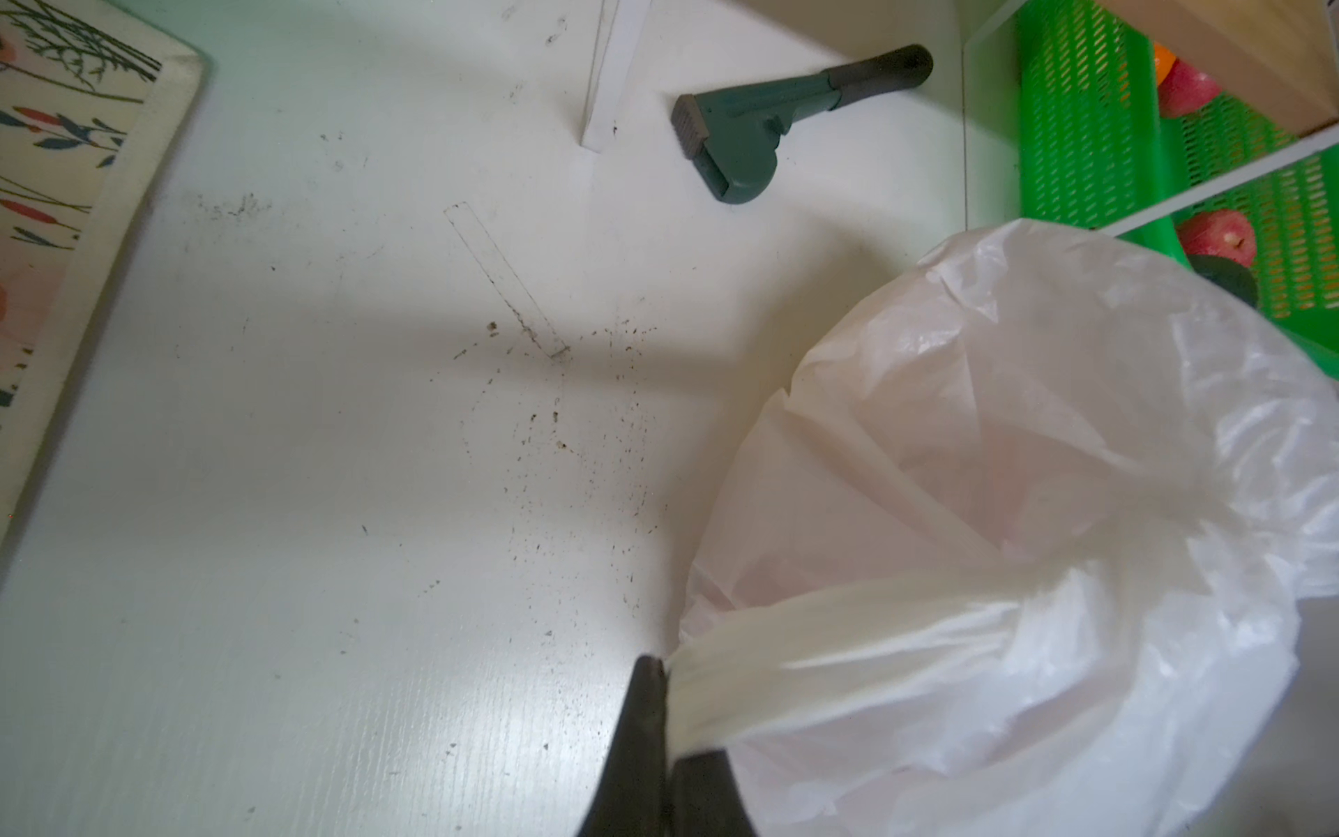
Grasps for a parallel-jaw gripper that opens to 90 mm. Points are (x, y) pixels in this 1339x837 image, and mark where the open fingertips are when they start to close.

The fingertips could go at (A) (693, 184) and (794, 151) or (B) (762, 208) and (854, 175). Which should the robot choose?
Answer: A

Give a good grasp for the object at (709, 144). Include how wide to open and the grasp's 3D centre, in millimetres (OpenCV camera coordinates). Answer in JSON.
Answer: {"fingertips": [[799, 67], [828, 128]], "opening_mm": 43, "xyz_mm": [97, -201, 312]}

